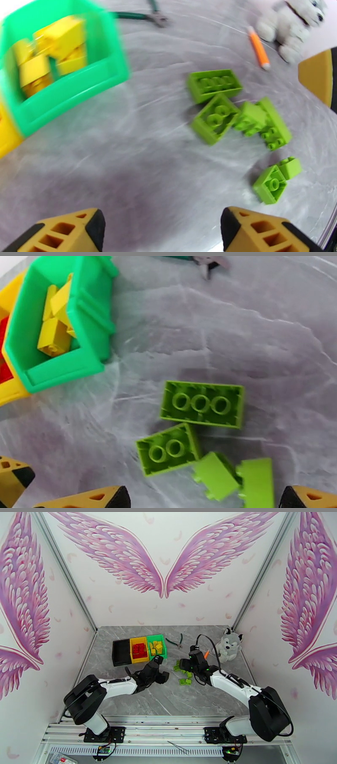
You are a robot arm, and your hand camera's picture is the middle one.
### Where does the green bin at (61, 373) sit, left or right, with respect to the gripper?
left

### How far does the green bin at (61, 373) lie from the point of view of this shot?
0.222 metres

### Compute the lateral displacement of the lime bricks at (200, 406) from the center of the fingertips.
left: 0.004 metres

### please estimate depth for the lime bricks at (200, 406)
0.193 metres

